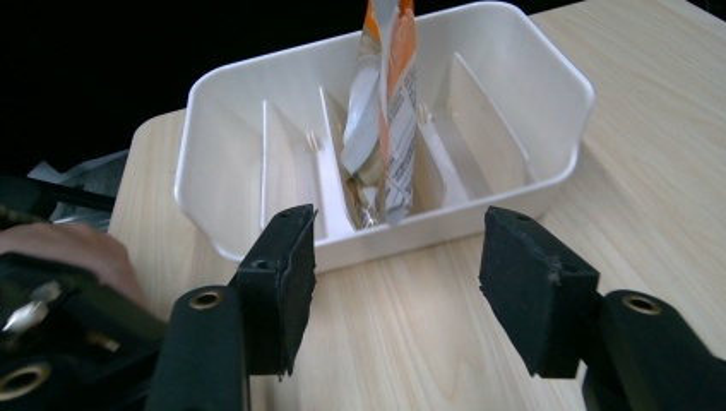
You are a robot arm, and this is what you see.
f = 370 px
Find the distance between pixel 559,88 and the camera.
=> 22.5 cm.
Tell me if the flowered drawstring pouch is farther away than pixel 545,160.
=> Flowered drawstring pouch not visible.
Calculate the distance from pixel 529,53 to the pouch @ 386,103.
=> 11.5 cm.
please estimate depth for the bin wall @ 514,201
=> 22.1 cm.
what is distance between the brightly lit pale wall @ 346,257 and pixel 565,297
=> Not in view.
